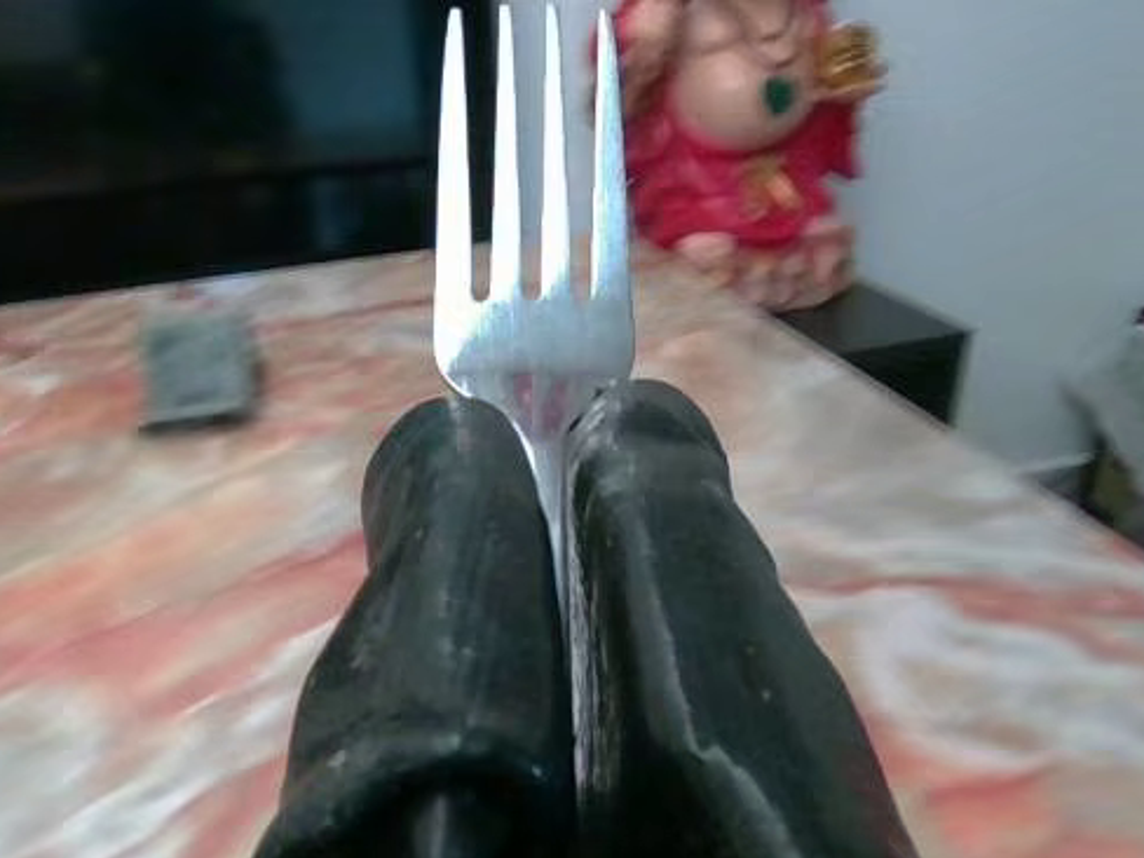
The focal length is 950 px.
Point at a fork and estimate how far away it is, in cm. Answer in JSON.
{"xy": [526, 350], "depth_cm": 10.7}
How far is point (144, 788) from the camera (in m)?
0.283
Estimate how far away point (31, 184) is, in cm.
95.5
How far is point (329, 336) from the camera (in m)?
0.638
